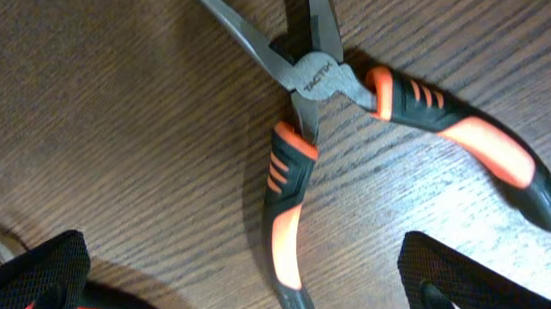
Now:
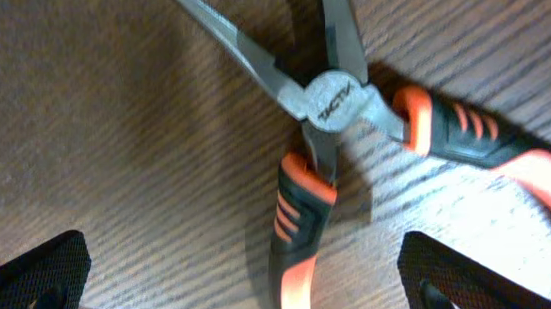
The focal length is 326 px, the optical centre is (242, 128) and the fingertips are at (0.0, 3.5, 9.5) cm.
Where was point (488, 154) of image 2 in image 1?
[435, 120]
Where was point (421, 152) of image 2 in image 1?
[384, 118]
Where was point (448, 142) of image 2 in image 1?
[405, 110]
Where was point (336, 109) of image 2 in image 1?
[318, 82]
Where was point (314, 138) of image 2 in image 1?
[300, 106]
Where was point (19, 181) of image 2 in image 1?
[51, 144]
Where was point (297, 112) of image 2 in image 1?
[287, 85]
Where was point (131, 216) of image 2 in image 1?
[146, 176]
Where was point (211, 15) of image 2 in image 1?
[221, 6]
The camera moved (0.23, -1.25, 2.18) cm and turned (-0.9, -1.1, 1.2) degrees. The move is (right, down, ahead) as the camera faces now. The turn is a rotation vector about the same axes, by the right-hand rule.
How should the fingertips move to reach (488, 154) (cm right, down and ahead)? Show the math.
Same point in image 1: (435, 120)
Lens distortion: small
Without the rotation = (435, 120) rotated by (0.9, 1.1, -1.2) degrees = (443, 111)
Disparity in x = 443 − 488 = -45 px
Pixels from centre = 443 − 242 = 201 px
Depth = (focal length × move right − pixels from centre × move ahead) / disparity = (326 × 0.23 − 201 × 2.18) / (-45) = (74.98 − 438.18) / (-45) = -363.2 / (-45) = 8.1 cm
Right of the camera = (x − centre x) × depth / focal length = (488 − 242) × 8.1 / 326 = 6.1 cm
Down from the camera = (y − centre y) × depth / focal length = (154 − 128) × 8.1 / 326 = 0.6 cm
From the fingertips = (right, down, depth) − fingertips = (6.1, 0.6, 8.1) − (0.0, 3.5, 9.5) = (6.1, -2.9, -1.4) cm
Between the fingers? no
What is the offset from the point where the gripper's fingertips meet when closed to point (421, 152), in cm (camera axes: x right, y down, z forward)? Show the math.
Same point in image 1: (384, 118)
Lens distortion: small
Without the rotation = (384, 118) rotated by (0.9, 1.1, -1.2) degrees = (391, 110)
Disparity in y = 110 − 152 = -42 px
Pixels from centre = 110 − 128 = -18 px
Depth = (focal length × move down − pixels from centre × move ahead) / disparity = (326 × (-1.25) − (-18) × 2.18) / (-42) = (-407.5 − (-39.24)) / (-42) = -368.26 / (-42) = 8.8 cm
Right of the camera = (x − centre x) × depth / focal length = (421 − 242) × 8.8 / 326 = 4.8 cm
Down from the camera = (y − centre y) × depth / focal length = (152 − 128) × 8.8 / 326 = 0.6 cm
From the fingertips = (right, down, depth) − fingertips = (4.8, 0.6, 8.8) − (0.0, 3.5, 9.5) = (4.8, -2.9, -0.7) cm
Between the fingers? no
